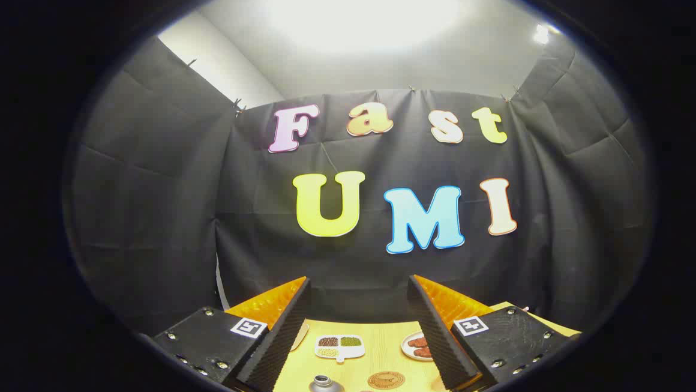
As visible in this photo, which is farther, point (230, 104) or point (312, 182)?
point (230, 104)

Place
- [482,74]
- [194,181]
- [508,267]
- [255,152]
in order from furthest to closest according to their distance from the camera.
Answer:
[482,74] > [255,152] > [194,181] > [508,267]

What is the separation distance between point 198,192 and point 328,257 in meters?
0.762

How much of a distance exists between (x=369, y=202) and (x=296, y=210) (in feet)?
1.076

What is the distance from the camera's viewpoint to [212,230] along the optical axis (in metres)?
0.849

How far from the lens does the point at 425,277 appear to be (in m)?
0.711

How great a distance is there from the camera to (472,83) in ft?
5.497

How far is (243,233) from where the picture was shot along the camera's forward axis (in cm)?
85.5

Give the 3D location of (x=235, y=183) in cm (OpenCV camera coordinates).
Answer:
(-60.6, -8.2, 93.7)

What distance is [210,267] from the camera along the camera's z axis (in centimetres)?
76.7

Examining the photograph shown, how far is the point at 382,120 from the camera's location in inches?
37.23

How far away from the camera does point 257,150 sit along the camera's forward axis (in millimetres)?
980

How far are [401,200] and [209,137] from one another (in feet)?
3.671

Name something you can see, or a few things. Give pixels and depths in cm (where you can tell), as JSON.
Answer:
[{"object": "white divided dish", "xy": [340, 346], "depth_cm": 44.2}, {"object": "black cloth wall", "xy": [150, 218]}, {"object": "white plate", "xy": [416, 346]}, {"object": "round brown coaster", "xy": [386, 379]}, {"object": "small grey metallic vessel", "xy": [326, 387]}, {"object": "bench", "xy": [379, 353]}]

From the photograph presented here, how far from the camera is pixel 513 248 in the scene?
0.679m

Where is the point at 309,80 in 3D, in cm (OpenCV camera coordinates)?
(-52.2, -173.2, 211.6)

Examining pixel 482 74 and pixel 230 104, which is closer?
pixel 230 104

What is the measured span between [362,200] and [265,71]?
250.9 cm
